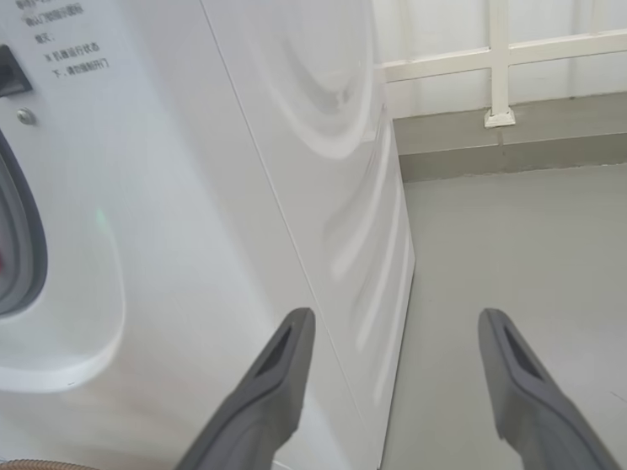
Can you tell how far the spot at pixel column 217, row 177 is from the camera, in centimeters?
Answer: Somewhere near 21.3 cm.
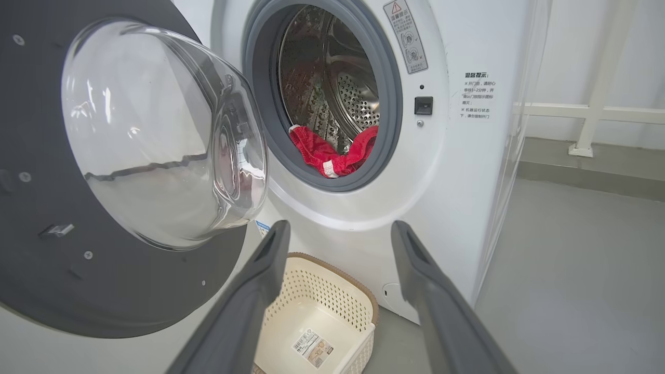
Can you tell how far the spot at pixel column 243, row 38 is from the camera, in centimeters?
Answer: Somewhere near 43.3 cm.
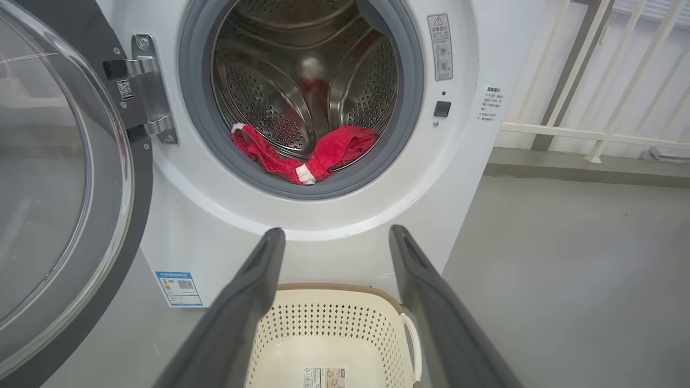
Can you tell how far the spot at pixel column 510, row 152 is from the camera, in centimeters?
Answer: Somewhere near 136.8 cm.
